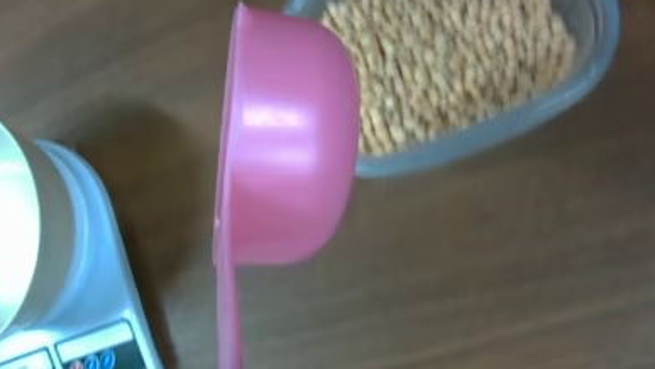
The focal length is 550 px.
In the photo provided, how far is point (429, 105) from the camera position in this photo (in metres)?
0.306

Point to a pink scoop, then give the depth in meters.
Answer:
(288,146), 0.122 meters

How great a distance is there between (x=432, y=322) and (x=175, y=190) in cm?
19.8

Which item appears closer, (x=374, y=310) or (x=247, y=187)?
(x=247, y=187)

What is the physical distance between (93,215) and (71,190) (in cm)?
2.4

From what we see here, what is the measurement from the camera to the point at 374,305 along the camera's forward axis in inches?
13.96

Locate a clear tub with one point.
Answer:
[584,27]

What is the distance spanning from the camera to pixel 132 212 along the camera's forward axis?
0.397m

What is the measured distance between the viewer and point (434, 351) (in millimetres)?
344

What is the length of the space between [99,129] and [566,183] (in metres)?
0.326

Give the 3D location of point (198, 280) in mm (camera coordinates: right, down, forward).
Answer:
(-92, 68, 380)

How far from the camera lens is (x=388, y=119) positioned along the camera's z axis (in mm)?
300

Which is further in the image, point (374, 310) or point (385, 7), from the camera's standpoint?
point (374, 310)

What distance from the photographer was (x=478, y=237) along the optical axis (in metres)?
0.348

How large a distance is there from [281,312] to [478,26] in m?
0.212

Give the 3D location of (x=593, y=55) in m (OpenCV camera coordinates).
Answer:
(0.123, -0.060, 0.280)

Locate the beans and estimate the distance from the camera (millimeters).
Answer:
(457, 36), 325 millimeters

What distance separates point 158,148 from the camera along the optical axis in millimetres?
398

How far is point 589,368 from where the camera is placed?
1.075 ft

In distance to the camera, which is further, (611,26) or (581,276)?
(581,276)
